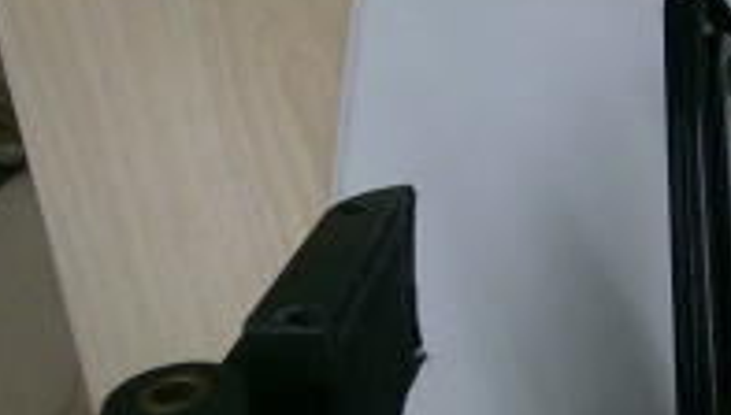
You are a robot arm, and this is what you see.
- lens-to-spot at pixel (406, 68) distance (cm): 18.5
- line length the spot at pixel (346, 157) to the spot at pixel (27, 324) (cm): 18.0
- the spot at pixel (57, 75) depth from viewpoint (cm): 23.4
